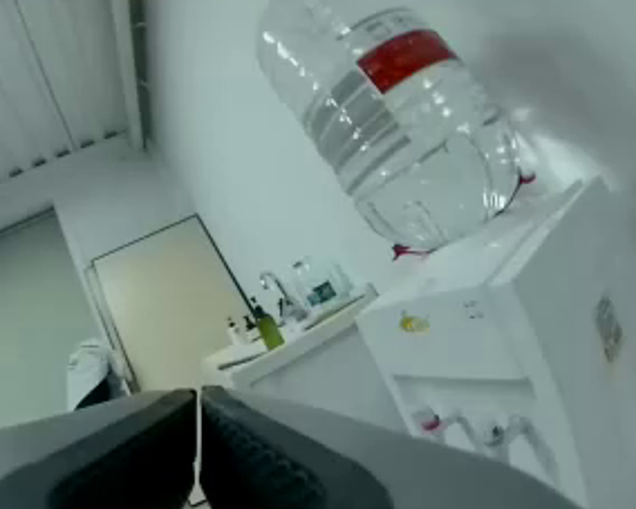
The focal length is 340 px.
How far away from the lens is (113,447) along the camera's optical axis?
6.0 centimetres

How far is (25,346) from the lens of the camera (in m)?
1.829

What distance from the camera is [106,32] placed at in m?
1.534

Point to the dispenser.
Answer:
(534, 344)

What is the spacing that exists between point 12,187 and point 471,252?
308.0 centimetres

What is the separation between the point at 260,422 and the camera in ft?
0.284

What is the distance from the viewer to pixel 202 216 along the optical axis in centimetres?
225.7

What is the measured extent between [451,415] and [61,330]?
2524 mm

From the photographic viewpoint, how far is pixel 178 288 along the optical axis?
6.866 ft

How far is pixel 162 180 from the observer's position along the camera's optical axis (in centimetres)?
243.9

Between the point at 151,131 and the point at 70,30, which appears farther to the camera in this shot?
the point at 151,131

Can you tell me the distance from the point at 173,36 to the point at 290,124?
93.4cm

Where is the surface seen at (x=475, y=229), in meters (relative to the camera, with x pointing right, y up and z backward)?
(0.204, 0.028, -0.449)

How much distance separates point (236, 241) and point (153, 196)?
3.240ft

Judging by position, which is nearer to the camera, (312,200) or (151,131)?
(312,200)

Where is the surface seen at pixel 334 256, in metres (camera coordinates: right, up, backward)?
(0.058, -0.008, -1.186)

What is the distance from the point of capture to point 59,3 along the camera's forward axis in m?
1.156
